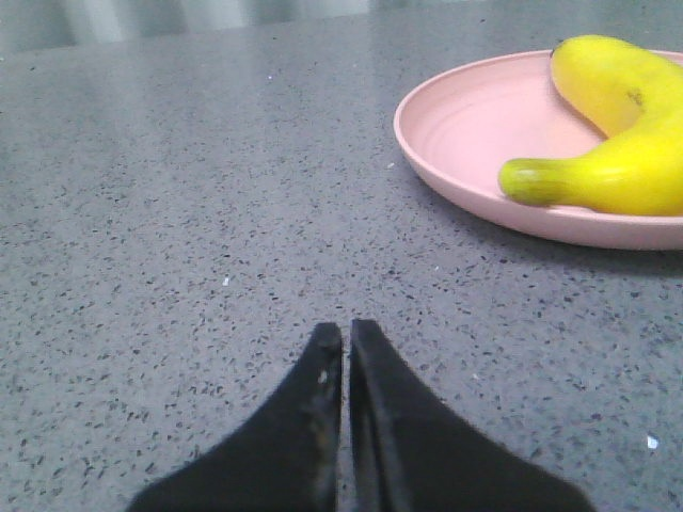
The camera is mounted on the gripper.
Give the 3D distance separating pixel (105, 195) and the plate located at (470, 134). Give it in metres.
0.21 m.
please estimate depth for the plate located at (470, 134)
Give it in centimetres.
31 cm.
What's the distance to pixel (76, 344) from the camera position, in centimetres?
20 cm.
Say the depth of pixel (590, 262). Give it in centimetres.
21 cm.
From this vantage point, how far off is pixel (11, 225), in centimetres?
28 cm.
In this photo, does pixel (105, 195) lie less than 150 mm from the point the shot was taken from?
No.
